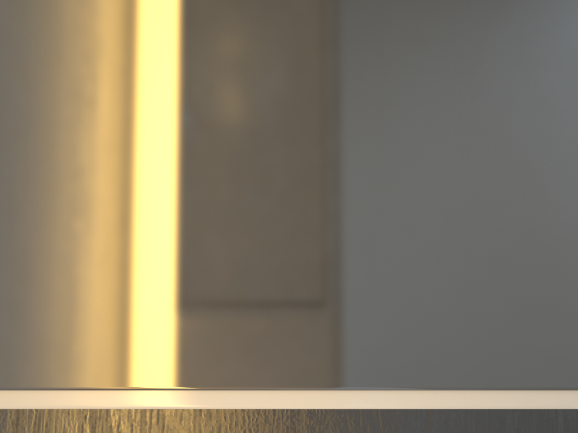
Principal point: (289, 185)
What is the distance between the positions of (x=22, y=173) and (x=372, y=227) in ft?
0.57

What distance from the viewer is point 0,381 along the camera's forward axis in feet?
0.79

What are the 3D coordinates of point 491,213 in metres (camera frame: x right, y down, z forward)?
(0.10, 0.01, 0.25)

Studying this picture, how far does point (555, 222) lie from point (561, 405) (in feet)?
0.29

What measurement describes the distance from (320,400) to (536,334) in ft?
0.36

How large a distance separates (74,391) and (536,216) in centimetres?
24

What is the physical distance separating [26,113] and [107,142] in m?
0.04

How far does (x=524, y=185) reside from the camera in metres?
0.25

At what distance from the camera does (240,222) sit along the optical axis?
25 centimetres

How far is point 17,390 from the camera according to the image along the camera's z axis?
24 cm

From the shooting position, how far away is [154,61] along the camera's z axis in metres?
0.25

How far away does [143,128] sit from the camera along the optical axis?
0.25 meters

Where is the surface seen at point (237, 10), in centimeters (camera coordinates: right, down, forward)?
(-3, -9, 25)

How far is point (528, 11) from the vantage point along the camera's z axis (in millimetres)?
252

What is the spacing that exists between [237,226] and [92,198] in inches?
2.9

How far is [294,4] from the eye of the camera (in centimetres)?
25

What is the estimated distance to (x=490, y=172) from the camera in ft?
0.81

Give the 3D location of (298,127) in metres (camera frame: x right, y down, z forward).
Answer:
(0.00, -0.03, 0.25)
